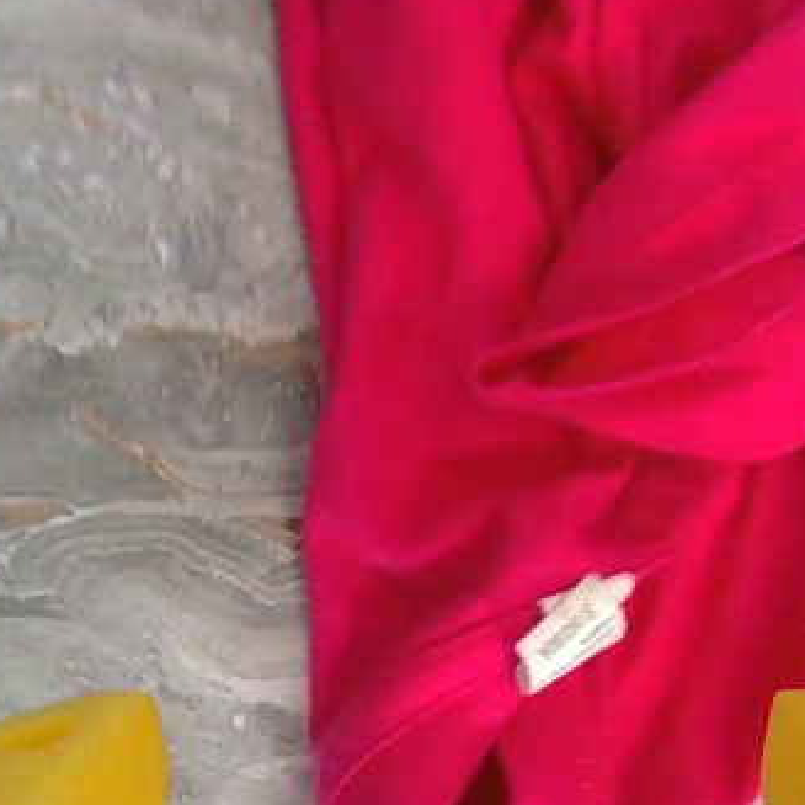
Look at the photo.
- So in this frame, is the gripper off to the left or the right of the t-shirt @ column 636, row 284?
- left
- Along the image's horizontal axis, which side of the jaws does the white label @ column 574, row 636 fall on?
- right
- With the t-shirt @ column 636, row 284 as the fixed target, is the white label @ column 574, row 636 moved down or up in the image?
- up
